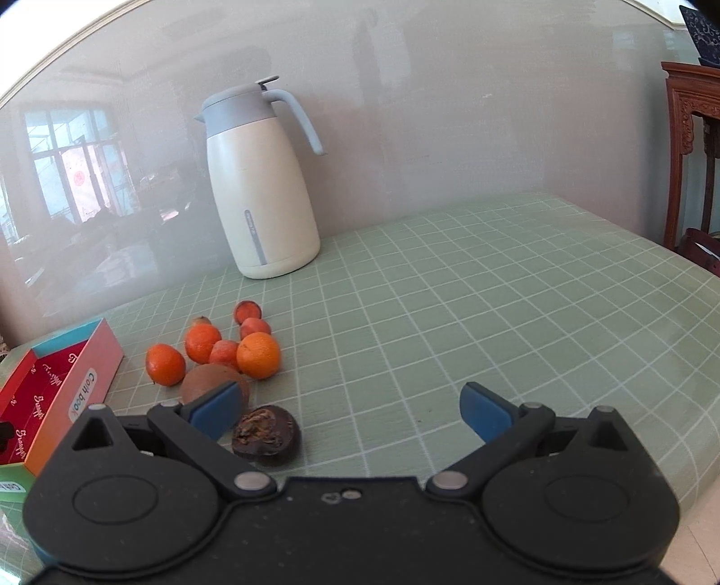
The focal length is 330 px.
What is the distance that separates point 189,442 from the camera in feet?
0.219

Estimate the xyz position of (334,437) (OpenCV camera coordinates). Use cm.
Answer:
(-1.2, 8.7, 21.3)

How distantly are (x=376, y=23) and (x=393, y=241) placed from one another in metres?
0.380

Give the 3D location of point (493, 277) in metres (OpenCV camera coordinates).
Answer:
(0.152, -0.031, 0.338)

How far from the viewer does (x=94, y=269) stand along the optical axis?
0.518 metres

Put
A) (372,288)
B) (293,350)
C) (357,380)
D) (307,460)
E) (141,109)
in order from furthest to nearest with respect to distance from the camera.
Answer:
(141,109)
(372,288)
(293,350)
(357,380)
(307,460)

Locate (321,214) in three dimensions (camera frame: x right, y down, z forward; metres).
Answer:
(-0.051, -0.154, 0.550)

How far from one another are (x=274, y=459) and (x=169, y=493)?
0.153 m

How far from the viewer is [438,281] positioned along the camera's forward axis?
355 mm

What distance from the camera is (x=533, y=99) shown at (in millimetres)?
492

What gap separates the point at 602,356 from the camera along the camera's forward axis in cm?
20.3

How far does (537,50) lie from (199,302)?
771 mm

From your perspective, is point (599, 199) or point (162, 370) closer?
point (162, 370)

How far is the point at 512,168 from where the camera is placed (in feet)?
1.822

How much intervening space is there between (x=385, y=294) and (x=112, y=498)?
1.078ft

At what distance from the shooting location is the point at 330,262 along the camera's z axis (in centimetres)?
45.9

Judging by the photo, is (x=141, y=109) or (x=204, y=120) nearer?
(x=204, y=120)

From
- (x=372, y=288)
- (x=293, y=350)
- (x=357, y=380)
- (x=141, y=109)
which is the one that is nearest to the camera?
(x=357, y=380)

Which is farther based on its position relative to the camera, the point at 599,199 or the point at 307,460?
the point at 599,199

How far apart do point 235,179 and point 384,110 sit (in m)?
0.273

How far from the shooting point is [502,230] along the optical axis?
0.438 meters

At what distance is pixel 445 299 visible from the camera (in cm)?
32.5

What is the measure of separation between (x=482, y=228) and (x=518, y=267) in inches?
5.14
